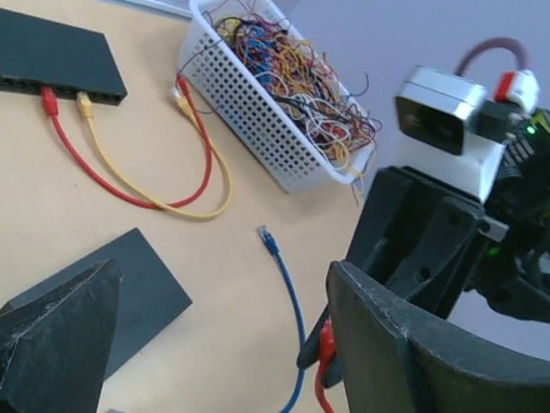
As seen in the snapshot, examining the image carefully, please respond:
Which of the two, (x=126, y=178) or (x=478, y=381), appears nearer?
(x=478, y=381)

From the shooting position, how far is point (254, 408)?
0.521 meters

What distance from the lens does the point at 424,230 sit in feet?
0.946

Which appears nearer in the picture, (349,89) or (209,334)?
(209,334)

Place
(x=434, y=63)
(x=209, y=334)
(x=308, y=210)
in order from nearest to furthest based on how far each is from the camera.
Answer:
(x=209, y=334)
(x=308, y=210)
(x=434, y=63)

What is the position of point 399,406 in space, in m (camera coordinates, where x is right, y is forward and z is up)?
(0.022, 0.086, -0.035)

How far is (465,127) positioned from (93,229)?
37.0 centimetres

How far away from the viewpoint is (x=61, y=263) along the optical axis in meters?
0.444

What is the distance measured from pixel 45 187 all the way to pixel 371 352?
44.8 cm

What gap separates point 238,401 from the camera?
20.13 inches

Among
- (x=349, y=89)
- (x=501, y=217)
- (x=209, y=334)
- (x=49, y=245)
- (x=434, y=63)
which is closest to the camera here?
(x=501, y=217)

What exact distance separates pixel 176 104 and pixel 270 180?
18.5 cm

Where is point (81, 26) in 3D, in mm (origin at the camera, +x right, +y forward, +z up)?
(-255, 632, 237)

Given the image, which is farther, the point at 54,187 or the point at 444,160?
the point at 54,187

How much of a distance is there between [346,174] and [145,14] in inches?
15.68

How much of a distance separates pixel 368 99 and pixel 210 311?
575mm

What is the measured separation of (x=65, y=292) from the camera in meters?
0.109

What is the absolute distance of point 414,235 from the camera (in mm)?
293

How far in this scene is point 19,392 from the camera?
0.079 meters

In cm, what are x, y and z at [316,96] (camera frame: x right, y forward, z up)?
(6.6, 79.2, 17.5)

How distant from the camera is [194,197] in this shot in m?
0.617

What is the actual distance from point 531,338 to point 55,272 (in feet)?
2.528

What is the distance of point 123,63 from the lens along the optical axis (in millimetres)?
655
